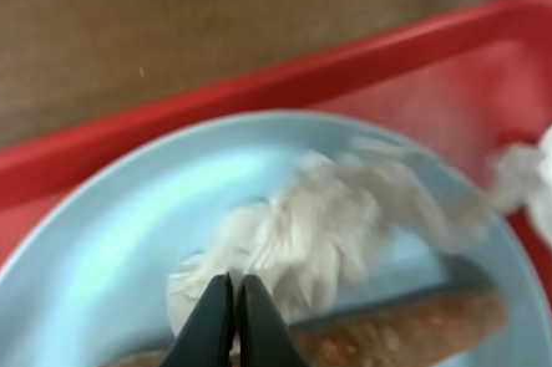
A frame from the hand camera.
What's the spacing between the jaw tips and the red tray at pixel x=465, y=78 (centimeters)?
12.4
In the gripper's own coordinates, how far up or down is the light blue bowl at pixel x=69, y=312 from its approach axis (centimeters)?
2.2 down
Looking at the image, is the light blue bowl situated on the gripper's left or right?
left
